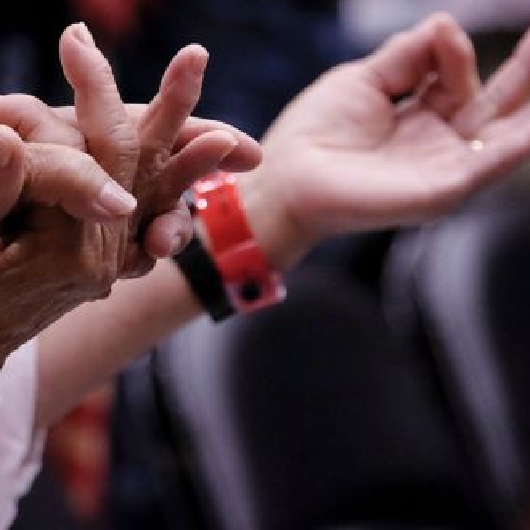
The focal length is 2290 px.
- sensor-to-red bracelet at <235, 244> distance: 40.1 inches
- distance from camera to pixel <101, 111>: 30.7 inches
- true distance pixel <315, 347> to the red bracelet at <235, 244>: 14.0 inches
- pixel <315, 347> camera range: 53.7 inches
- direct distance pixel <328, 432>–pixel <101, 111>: 24.0 inches
